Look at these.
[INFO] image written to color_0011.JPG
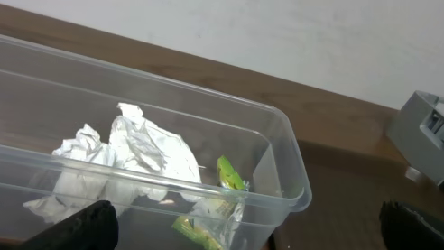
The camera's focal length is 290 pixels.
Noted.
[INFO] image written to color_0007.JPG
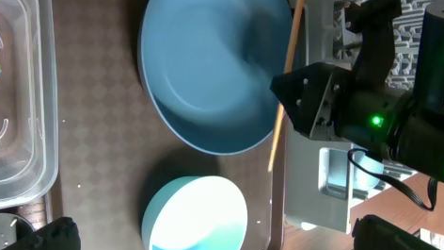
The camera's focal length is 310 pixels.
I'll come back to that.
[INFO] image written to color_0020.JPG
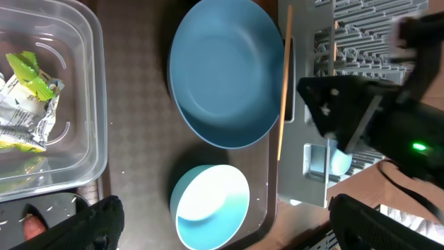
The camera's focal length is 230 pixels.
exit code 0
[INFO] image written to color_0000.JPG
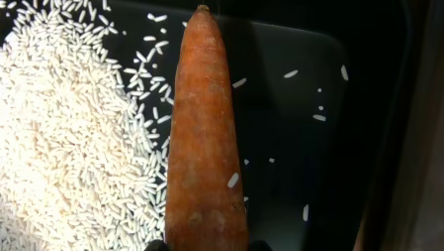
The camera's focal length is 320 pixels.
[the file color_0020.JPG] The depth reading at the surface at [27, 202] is 8.9 inches.
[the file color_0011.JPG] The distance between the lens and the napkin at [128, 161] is 10.2 inches.
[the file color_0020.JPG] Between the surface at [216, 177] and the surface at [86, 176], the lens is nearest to the surface at [86, 176].
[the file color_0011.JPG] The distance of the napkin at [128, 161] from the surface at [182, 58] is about 13.8 inches.
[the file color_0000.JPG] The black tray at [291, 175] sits 5.5 inches from the camera.
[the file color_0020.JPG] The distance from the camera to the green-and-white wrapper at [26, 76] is 7.3 inches.
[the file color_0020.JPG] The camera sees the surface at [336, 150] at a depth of 15.1 inches.
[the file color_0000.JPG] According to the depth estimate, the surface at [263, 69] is 5.7 inches from the camera.
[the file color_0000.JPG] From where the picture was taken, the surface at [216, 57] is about 4.3 inches away.
